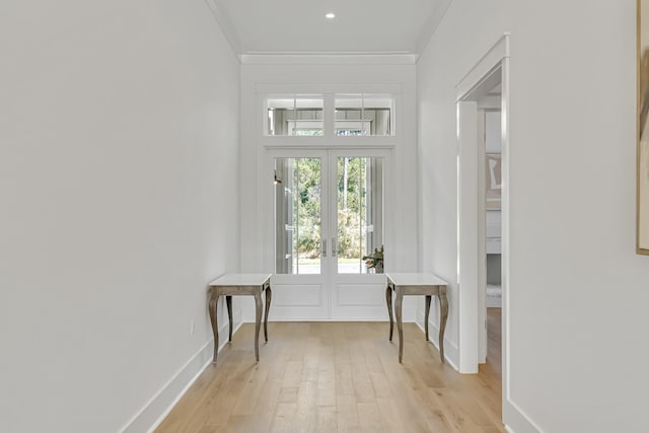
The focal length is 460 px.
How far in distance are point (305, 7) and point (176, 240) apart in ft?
8.16

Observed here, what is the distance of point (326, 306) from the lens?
18.2 feet

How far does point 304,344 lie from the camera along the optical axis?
4.51 m

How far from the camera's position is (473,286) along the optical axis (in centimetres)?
370

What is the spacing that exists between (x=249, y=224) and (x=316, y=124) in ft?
4.81

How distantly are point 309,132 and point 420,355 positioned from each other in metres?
2.89

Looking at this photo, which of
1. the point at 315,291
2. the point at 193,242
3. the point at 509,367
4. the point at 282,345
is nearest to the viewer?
the point at 509,367

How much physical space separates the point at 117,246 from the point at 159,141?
843 millimetres

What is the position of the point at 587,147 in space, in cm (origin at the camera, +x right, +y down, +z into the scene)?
(108, -28, 187)

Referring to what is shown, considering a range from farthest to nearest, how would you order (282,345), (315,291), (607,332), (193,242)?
(315,291) > (282,345) > (193,242) > (607,332)

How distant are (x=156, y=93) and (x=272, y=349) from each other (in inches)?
103

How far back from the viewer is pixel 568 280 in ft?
6.66

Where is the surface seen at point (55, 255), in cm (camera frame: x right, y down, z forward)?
(-102, 15, 173)

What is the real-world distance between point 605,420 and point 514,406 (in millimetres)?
900

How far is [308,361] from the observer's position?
3951 millimetres

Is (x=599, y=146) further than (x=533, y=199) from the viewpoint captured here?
No

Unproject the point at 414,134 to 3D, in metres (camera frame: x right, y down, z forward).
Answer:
(1.08, -0.99, 5.47)

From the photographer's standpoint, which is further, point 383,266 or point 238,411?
point 383,266

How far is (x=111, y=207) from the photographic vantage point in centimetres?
216

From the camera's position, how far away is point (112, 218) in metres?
2.17

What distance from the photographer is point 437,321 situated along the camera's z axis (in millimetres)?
4441

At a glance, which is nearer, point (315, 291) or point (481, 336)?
point (481, 336)

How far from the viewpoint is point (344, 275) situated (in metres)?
5.57
